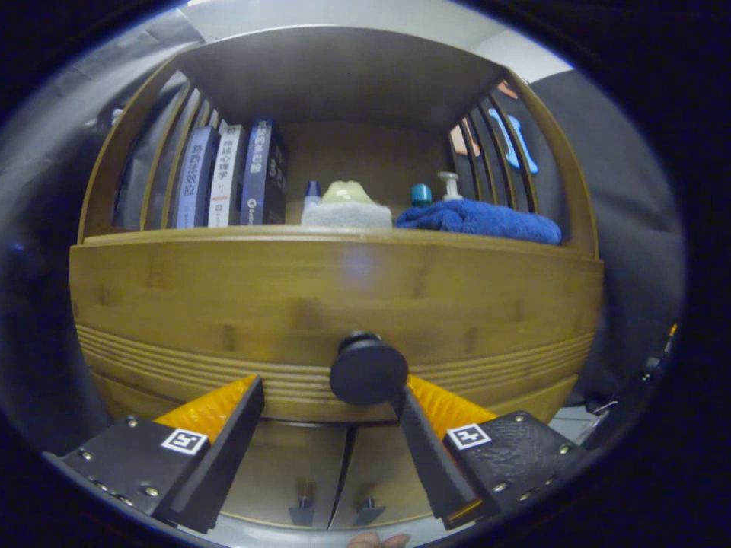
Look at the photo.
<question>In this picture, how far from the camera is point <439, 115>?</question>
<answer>about 438mm</answer>
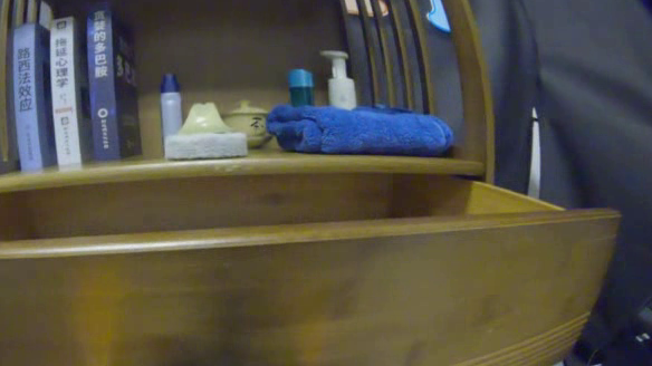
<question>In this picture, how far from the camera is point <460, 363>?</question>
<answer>about 165mm</answer>
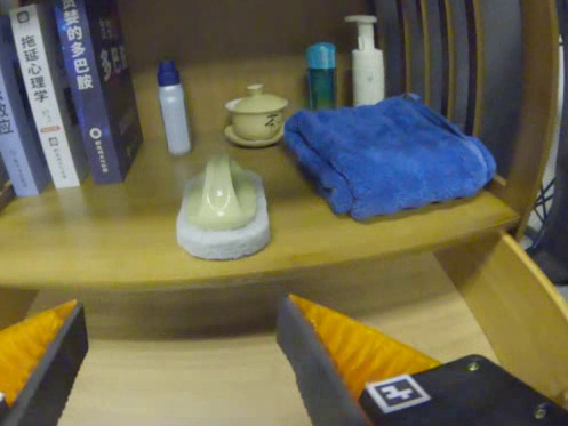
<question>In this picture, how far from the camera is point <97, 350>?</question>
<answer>about 318mm</answer>
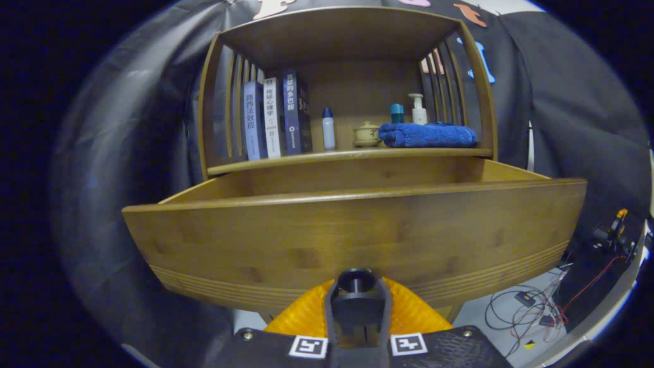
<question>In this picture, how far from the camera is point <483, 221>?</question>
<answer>about 113mm</answer>
